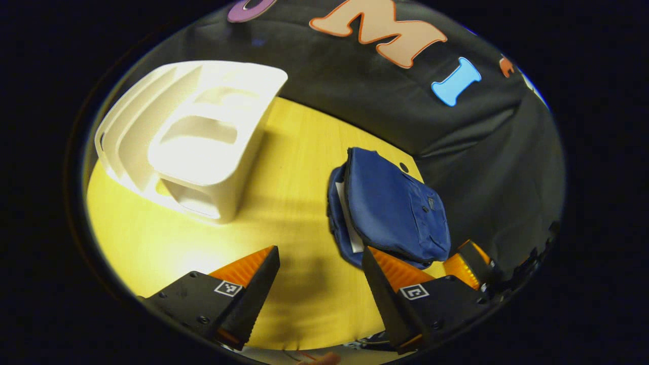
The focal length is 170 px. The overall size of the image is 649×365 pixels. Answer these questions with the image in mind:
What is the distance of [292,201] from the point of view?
0.310 meters

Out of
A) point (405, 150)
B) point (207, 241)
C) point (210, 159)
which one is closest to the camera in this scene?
point (207, 241)

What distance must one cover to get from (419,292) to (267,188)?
296 millimetres

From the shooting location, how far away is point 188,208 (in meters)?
0.196

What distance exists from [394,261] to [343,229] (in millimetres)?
188

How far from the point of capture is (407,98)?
43.2 cm

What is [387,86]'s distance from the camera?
0.419 meters

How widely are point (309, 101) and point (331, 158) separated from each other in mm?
288

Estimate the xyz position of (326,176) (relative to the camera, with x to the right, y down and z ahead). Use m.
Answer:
(0.005, -0.026, 0.393)

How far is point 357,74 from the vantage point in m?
0.386

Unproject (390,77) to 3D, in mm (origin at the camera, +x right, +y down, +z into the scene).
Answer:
(214, -401, 387)

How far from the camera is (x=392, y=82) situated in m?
0.401

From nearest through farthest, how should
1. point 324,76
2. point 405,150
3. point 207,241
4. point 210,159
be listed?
point 207,241
point 210,159
point 324,76
point 405,150

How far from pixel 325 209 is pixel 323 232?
5.7 cm

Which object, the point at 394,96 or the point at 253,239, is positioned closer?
the point at 253,239

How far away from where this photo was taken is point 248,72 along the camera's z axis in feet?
0.655

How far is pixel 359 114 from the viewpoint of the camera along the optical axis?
554 mm

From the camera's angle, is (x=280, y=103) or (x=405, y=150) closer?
(x=280, y=103)

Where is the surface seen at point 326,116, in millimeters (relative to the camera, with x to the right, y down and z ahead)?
(8, -297, 563)

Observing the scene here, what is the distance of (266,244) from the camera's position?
23.6 cm

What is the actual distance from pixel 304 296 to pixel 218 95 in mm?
464

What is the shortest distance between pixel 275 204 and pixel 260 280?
0.210 m

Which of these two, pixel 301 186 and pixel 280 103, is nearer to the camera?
pixel 301 186
